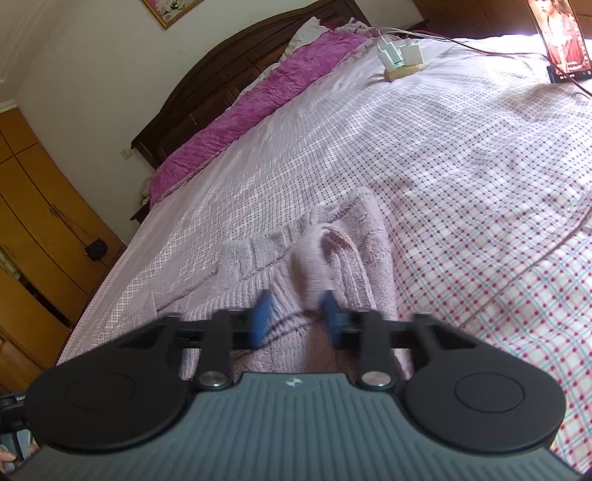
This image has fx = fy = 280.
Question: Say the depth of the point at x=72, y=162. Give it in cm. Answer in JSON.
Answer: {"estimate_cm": 209.3}

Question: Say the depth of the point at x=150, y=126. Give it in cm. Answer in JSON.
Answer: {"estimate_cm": 198.9}

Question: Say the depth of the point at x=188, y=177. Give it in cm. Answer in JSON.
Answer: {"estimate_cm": 150.0}

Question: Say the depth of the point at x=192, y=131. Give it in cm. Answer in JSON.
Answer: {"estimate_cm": 199.3}

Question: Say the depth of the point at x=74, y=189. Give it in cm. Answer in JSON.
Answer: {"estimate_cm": 224.2}

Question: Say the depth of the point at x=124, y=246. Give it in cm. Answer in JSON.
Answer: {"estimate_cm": 260.3}

